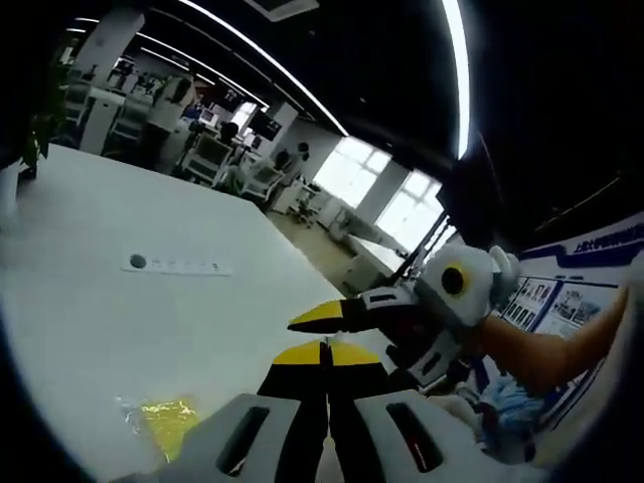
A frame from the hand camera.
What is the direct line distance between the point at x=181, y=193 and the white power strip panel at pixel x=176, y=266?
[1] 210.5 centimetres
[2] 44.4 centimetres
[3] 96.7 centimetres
2
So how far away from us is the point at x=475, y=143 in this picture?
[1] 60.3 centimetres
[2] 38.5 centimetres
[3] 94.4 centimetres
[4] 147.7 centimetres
1
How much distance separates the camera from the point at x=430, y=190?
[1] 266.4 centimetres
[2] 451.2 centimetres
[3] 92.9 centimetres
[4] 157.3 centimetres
2
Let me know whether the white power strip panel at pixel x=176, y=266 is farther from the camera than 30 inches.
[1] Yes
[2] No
2
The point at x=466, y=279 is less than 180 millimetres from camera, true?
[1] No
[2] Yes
2
